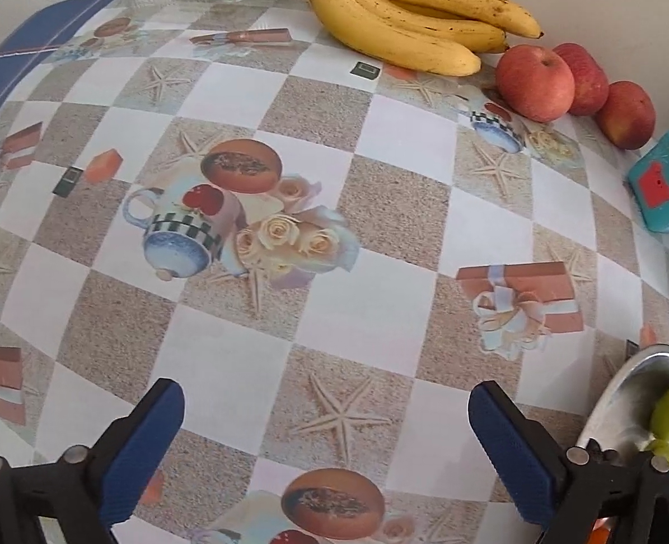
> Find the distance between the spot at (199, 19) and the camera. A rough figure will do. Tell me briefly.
Roughly 10 inches.
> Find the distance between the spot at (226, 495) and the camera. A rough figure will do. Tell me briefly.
Roughly 5 inches.
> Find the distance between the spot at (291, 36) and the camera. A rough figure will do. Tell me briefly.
Roughly 10 inches.
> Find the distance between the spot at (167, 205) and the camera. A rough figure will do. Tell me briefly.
Roughly 7 inches.
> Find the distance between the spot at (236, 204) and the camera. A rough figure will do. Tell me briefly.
Roughly 8 inches.
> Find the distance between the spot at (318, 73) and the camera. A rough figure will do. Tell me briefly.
Roughly 9 inches.
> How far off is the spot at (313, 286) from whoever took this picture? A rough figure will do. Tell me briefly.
About 7 inches.
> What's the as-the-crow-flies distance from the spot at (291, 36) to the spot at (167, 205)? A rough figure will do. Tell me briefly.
Just about 8 inches.
